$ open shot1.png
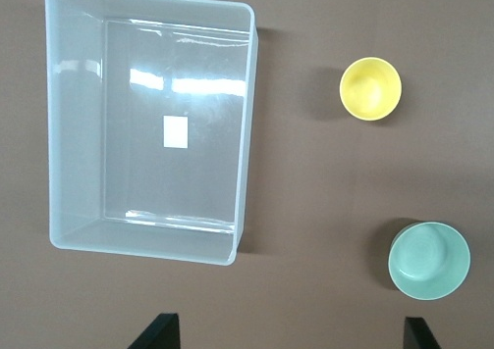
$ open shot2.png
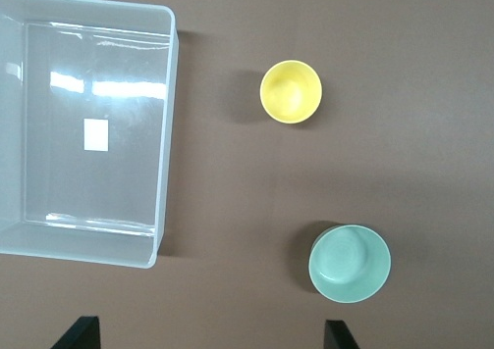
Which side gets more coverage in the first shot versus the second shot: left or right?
Left.

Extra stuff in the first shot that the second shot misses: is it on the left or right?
Left.

